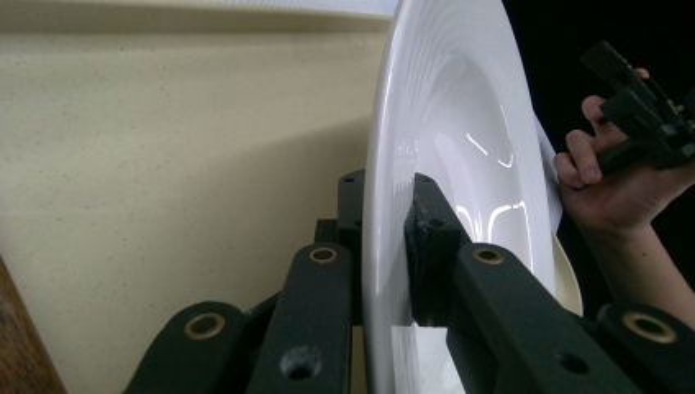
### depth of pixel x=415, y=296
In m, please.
It's 0.082 meters away.

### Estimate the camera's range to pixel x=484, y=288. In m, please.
0.063 meters, roughly.

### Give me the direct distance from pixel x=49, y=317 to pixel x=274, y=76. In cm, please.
Somewhere around 11.1 centimeters.

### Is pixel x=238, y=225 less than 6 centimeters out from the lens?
No

